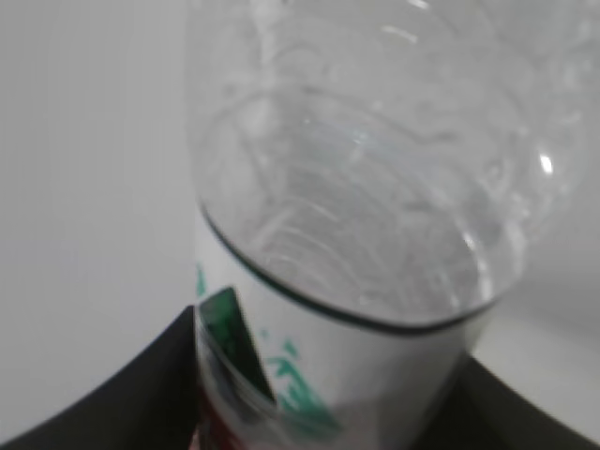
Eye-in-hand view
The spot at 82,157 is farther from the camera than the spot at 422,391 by 0.179 m.
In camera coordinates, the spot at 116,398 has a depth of 0.077 m.
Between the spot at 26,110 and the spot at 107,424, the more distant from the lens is the spot at 26,110.
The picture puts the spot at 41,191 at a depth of 0.275 m.
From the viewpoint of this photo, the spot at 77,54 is 0.296 m away.
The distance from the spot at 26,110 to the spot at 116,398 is 0.268 m.
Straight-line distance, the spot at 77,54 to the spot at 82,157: 0.070 m.
